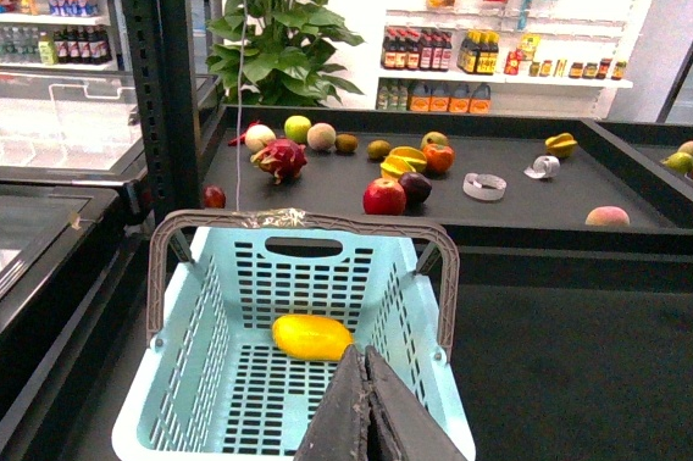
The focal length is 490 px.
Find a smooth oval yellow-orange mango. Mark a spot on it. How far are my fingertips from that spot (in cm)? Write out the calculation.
Where the fingertips would meet: pixel (355, 356), depth ≈ 10.2 cm
Smooth oval yellow-orange mango: pixel (311, 337), depth ≈ 70.1 cm
Ahead = object depth - fingertip depth = 70.1 - 10.2 = 59.9 cm
Right of the fingertips ≈ -0.2 cm
Down from the fingertips ≈ 8.1 cm
Straight-line distance = sqrt(ahead^2 + right^2 + down^2) = sqrt(59.9^2 + (-0.2)^2 + 8.1^2) = 60.4 cm
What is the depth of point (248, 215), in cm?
45.5
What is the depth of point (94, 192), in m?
0.841
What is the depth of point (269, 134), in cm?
137.3
